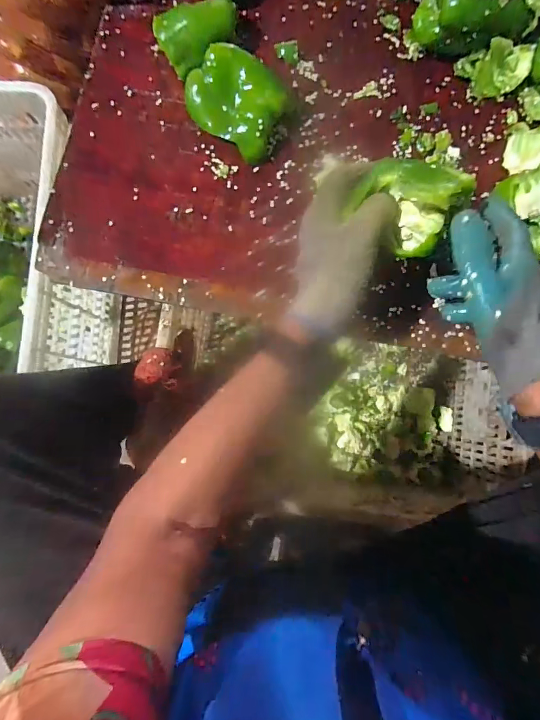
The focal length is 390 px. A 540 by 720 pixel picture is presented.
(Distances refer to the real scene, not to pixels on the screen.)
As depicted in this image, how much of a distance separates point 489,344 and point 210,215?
0.329 meters

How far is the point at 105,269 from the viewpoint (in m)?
0.450

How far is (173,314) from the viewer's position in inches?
20.99

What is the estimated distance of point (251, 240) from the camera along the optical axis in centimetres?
45.0

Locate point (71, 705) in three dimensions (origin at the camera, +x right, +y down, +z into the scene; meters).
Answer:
(-0.082, 0.144, 0.166)

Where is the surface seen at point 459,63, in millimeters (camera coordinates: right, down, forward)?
(230, -359, 461)

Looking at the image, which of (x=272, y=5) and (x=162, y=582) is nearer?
(x=162, y=582)

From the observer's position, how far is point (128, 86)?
472 millimetres

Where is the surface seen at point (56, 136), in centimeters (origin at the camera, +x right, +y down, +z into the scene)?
(-30.6, -32.0, 56.9)

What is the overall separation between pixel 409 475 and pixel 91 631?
0.612 m

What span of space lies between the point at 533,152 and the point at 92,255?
19.70 inches

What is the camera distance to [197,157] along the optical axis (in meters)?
0.464

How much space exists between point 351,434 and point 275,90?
0.521 meters

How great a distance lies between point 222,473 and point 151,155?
0.384 m

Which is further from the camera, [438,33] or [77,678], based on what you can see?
[438,33]

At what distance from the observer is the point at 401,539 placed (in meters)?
0.440

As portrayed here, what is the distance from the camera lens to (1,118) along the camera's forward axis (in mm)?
623

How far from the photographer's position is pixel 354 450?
0.677 m

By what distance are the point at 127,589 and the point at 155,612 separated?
0.070ft

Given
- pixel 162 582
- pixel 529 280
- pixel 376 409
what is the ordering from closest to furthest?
pixel 162 582, pixel 529 280, pixel 376 409

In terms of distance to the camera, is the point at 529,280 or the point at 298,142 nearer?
the point at 529,280

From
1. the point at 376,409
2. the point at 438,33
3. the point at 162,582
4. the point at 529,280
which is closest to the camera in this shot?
the point at 162,582

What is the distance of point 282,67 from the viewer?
0.471 m
